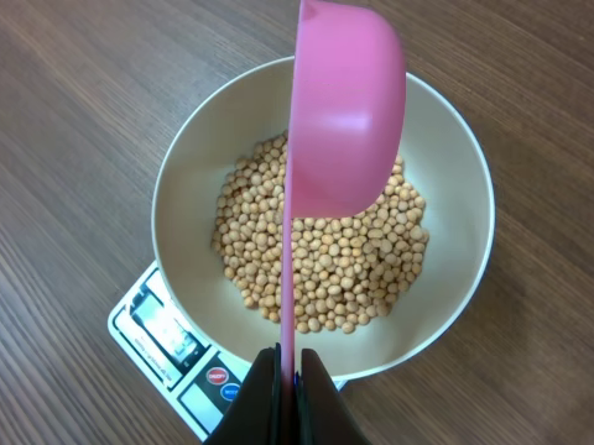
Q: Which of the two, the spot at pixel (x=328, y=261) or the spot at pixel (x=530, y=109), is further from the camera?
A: Probably the spot at pixel (x=530, y=109).
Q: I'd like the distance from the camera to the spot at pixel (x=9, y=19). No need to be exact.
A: Roughly 39 centimetres.
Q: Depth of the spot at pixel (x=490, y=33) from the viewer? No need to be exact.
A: I'd estimate 32 centimetres.
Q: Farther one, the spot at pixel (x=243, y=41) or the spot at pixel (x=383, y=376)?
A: Farther: the spot at pixel (x=243, y=41)
